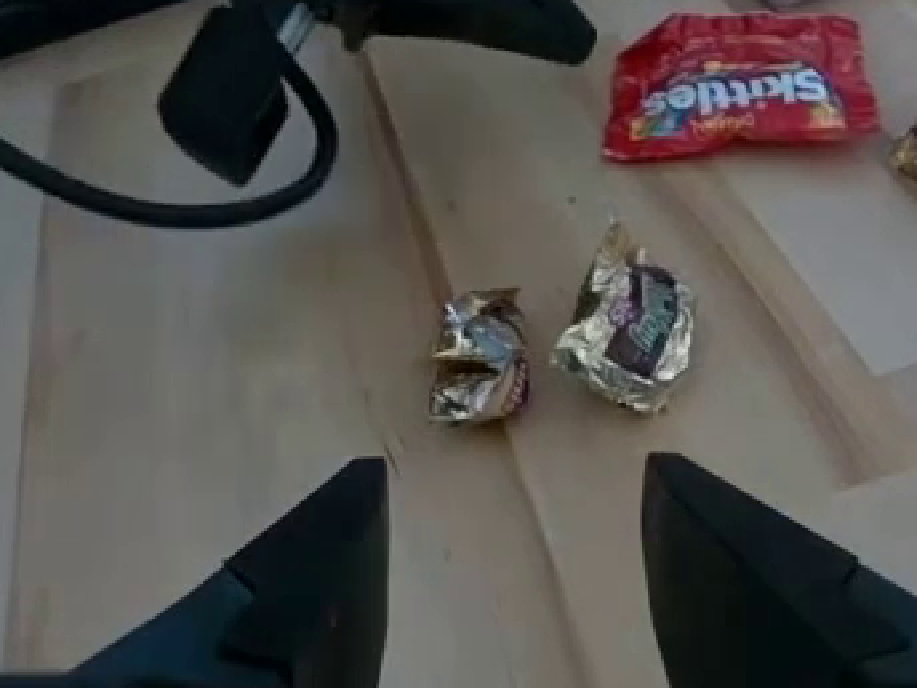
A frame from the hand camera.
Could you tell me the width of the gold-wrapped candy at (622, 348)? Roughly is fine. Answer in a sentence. My estimate is 3 centimeters.
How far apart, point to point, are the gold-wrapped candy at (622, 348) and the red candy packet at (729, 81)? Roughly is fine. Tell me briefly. 12 centimeters or so.
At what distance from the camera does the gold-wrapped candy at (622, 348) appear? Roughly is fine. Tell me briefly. Estimated at 22 centimeters.
